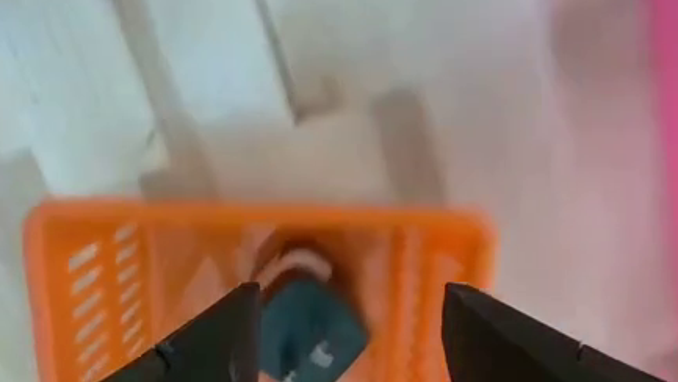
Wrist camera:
Quick check: how far is the spot at [223, 204] from the spot at [572, 163], in cm? 12
Can you measure the spot at [332, 376] to the spot at [194, 306], in cm? 6
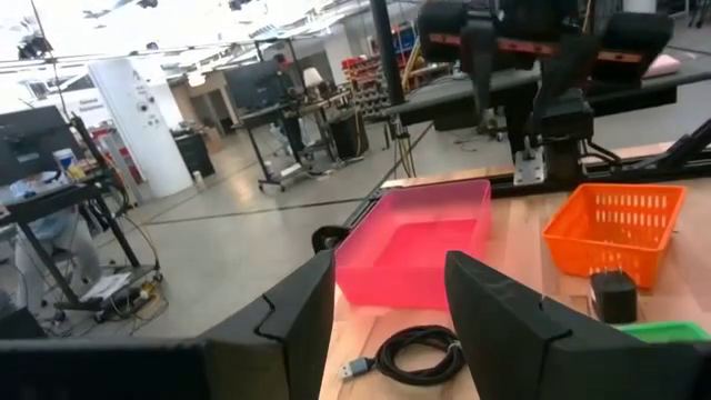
Quick check: how far is the spot at [196, 16] from the spot at [617, 83], in cm? 535
Can you measure the spot at [23, 55] to the spot at [560, 162], in cm? 516
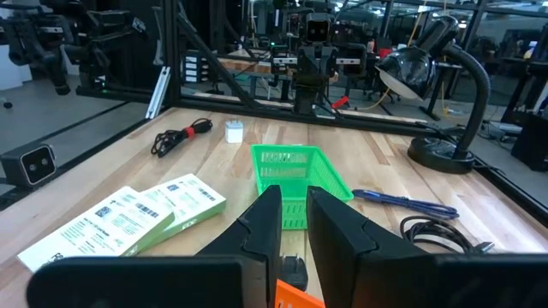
Quick check: how far is the spot at [342, 181] from the spot at [232, 206], in cm? 15
Can you measure the spot at [522, 86] to the spot at [390, 163], in cm? 386
